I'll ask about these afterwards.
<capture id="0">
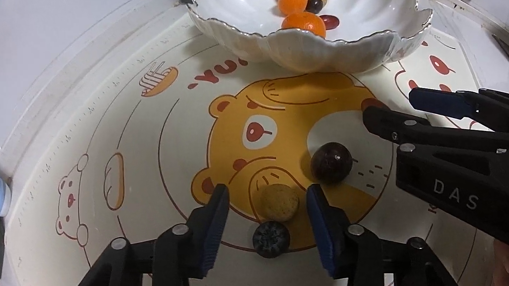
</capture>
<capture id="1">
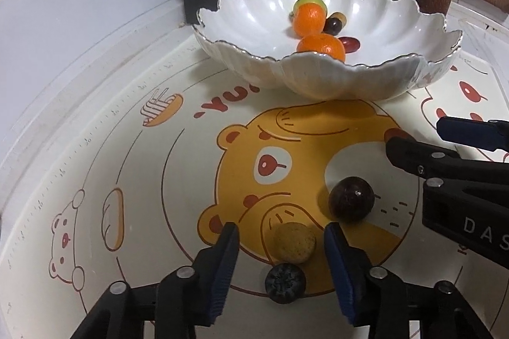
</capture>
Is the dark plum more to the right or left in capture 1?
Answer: right
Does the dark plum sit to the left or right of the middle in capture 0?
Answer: right
